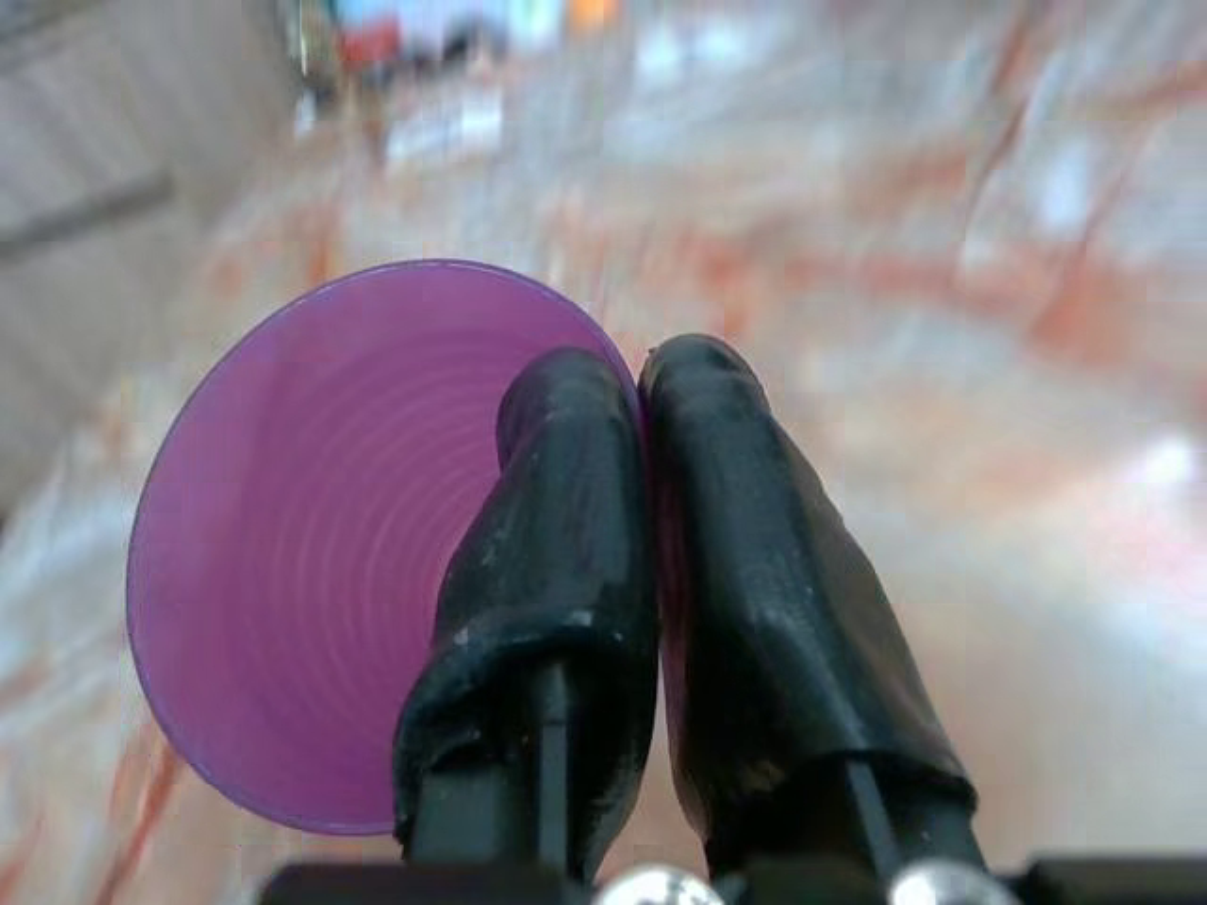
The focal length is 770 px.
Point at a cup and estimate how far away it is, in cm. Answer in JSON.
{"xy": [323, 547], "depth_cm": 11.2}
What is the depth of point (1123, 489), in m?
0.198
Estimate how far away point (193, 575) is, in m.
0.100
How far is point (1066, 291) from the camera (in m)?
0.261
